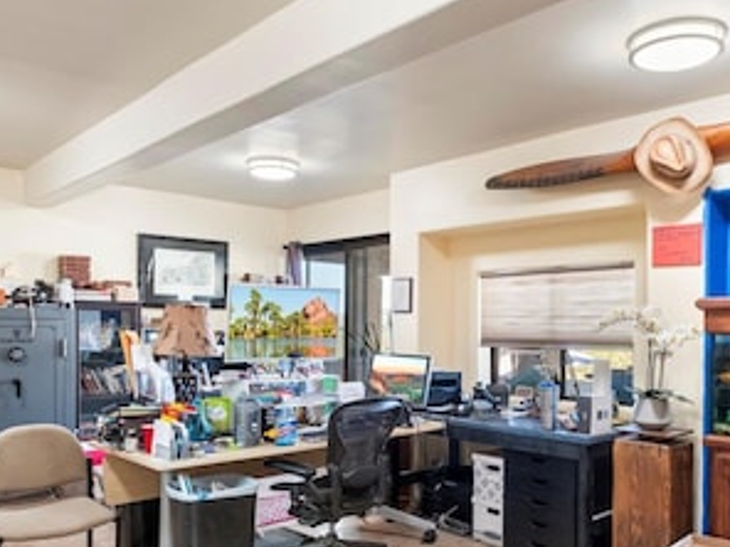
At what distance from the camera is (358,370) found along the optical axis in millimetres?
6408

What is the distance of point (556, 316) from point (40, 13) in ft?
11.2

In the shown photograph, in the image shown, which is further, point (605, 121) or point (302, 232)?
point (302, 232)

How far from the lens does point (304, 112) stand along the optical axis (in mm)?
3923

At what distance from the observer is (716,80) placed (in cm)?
337

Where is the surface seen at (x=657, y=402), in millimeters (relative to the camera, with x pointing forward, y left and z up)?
(3504, -1506, -675)

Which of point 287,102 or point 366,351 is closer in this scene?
point 287,102

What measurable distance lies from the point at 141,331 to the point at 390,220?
2.25m

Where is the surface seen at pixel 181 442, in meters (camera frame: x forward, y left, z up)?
(3.20, 0.85, -0.79)

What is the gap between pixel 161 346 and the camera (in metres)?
3.77

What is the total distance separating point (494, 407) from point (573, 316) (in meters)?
0.80

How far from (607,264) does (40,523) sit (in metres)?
3.50

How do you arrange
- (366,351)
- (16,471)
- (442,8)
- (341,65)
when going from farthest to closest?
(366,351) → (16,471) → (341,65) → (442,8)

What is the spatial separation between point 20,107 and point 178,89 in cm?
113

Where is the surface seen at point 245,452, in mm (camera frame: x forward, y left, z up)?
(3379, 585, -890)

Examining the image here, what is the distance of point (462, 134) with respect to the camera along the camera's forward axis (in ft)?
14.2

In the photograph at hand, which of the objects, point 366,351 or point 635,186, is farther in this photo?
point 366,351

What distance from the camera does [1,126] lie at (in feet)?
14.3

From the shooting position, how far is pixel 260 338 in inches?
237

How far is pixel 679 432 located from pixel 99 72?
3.39 meters

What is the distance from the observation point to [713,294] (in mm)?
3491

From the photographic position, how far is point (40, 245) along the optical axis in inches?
218

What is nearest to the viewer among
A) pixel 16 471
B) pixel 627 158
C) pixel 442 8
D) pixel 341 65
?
pixel 442 8
